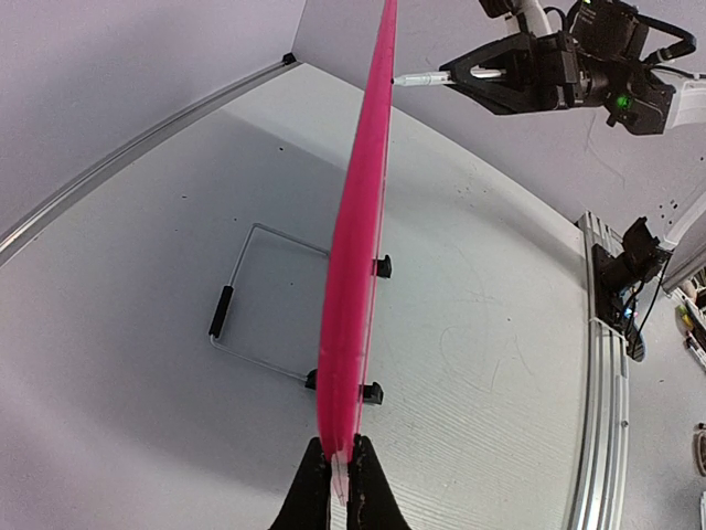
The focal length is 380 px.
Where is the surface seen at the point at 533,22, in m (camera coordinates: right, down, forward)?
(0.166, -0.206, 0.256)

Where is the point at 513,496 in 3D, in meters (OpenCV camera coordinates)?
(0.185, 0.259, 0.324)

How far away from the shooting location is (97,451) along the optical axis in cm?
24.2

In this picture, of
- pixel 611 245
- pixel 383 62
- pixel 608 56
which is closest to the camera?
pixel 383 62

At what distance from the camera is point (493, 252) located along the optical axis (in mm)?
551

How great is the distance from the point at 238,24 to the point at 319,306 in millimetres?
504

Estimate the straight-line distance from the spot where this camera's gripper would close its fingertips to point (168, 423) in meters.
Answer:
0.26

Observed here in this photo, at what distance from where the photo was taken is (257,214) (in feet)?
1.47

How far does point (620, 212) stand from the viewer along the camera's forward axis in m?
0.68

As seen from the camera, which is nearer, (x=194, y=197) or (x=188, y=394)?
(x=188, y=394)

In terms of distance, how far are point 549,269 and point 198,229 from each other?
1.800ft

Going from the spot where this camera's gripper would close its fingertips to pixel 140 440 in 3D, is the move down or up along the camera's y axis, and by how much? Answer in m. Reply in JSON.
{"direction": "down", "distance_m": 0.103}

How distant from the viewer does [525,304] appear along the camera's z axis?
504 millimetres

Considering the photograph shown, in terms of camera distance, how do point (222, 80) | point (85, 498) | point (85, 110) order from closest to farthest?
point (85, 498), point (85, 110), point (222, 80)

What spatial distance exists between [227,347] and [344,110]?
49.5cm

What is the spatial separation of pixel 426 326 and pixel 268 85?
1.684 ft

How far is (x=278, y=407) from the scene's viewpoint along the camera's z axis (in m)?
0.32

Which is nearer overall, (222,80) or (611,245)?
(222,80)

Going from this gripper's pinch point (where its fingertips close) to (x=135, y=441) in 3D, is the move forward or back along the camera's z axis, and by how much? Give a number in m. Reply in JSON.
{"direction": "forward", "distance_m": 0.166}

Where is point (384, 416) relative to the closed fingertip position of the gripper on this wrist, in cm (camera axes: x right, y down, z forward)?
(4.0, 10.4, 25.3)

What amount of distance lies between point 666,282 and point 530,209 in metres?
0.46

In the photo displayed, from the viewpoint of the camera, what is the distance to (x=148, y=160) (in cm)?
44.8

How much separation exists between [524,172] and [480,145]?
0.374 feet

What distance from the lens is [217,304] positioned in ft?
1.19

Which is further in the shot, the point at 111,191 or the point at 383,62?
the point at 111,191

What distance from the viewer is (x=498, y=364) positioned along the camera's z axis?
1.394ft

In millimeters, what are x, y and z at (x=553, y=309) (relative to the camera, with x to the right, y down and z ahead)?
(325, 79, 518)
